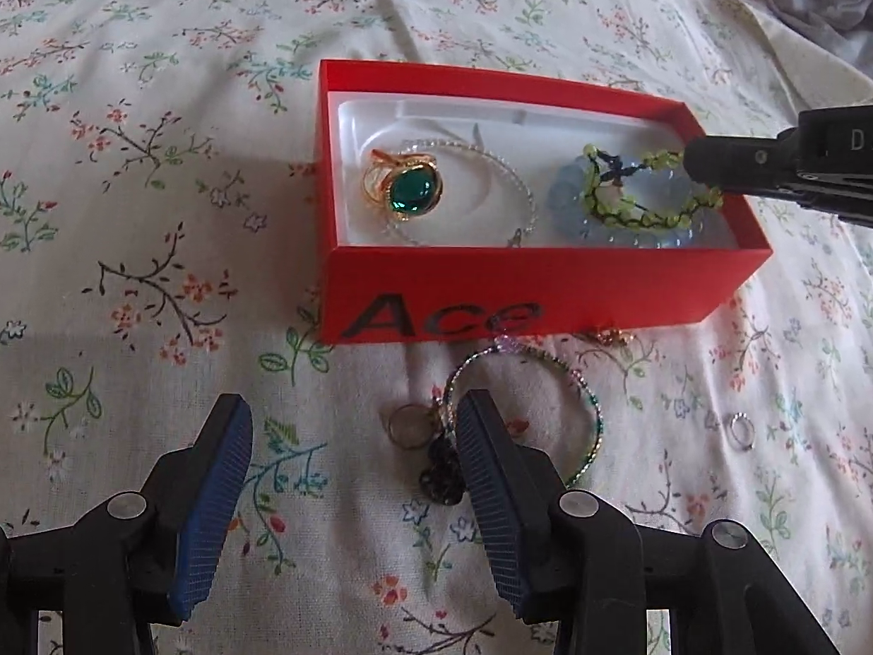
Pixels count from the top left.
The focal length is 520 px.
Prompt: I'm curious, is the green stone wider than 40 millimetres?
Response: No

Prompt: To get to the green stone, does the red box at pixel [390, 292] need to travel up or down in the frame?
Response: up

